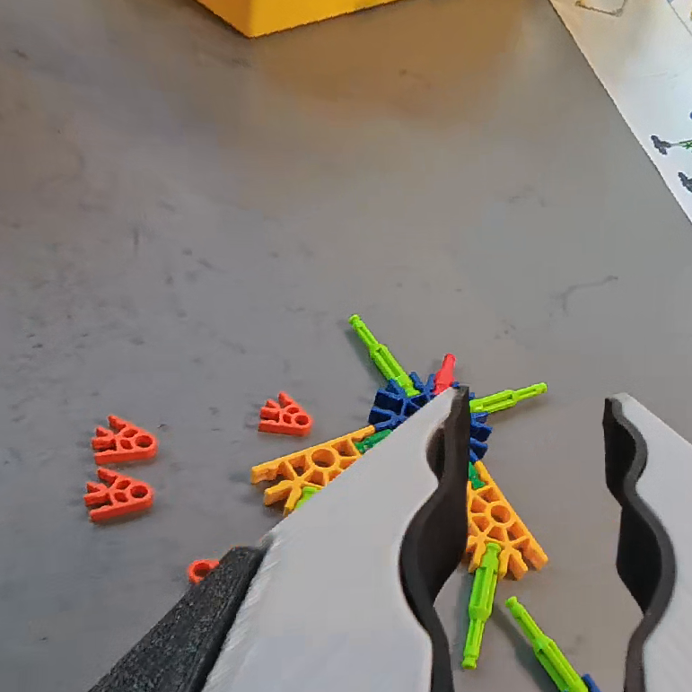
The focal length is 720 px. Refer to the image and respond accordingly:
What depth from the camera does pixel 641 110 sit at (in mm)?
414

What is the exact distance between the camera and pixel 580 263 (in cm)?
30.6

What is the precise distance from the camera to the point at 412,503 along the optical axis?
0.332 ft

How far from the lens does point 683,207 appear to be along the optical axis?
0.359 m

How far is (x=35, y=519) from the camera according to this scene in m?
0.190

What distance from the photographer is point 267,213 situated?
0.285 meters

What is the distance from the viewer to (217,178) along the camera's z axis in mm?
292

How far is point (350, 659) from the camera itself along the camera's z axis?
77 mm
